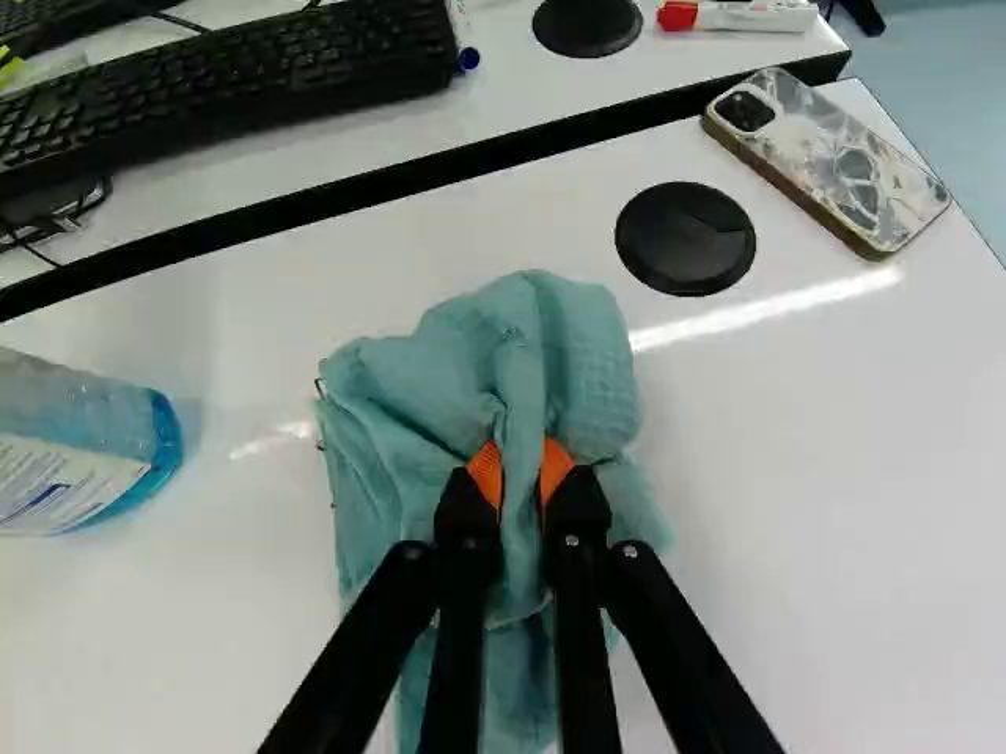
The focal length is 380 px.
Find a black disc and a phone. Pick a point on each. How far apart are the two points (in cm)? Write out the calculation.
Black disc: at (686, 239), depth ≈ 24.7 cm
Phone: at (830, 162), depth ≈ 24.9 cm
Offset in the image plane ≈ 11.5 cm
Depth offset = 24.9 - 24.7 = 0.2 cm
Total distance = √(offset in the image plane² + depth offset²) = √(11.5² + 0.2²) = 11.5 cm
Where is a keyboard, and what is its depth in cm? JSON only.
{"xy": [236, 87], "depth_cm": 27.0}
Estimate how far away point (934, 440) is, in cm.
20.4
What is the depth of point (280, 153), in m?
0.287
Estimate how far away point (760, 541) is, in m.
0.195
